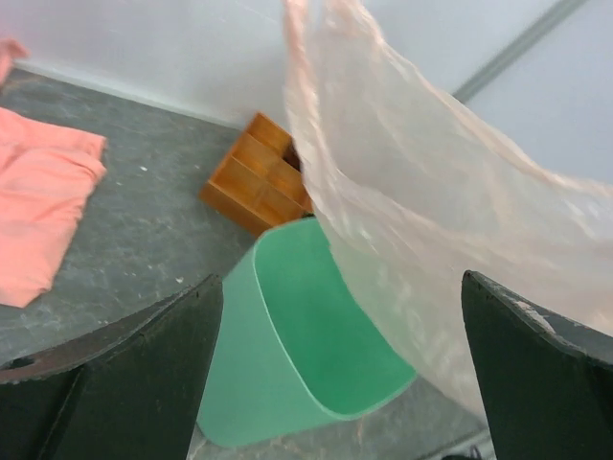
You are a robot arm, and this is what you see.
which way to nudge the arm for the trash bin at column 281, row 383, left or right
[A] left
[B] right
-> [A] left
What's the z-distance of the trash bin at column 281, row 383 from the camera?
[A] 37.6 cm
[B] 18.4 cm
-> [A] 37.6 cm
